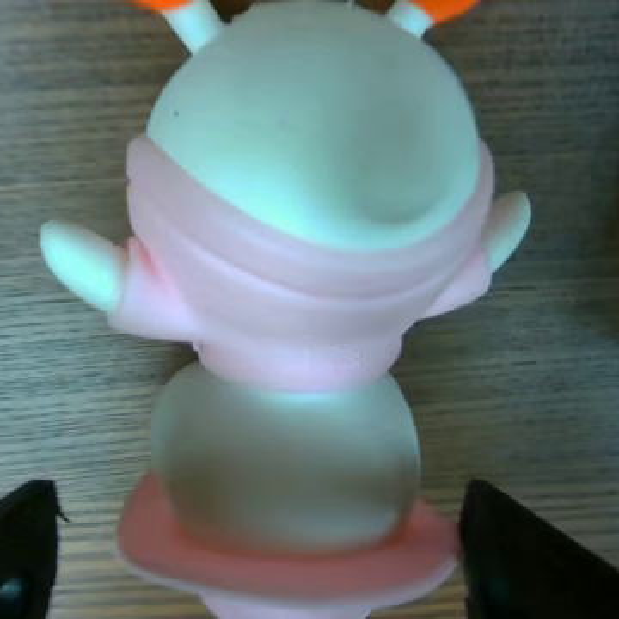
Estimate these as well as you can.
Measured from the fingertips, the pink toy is 5.2 centimetres away.
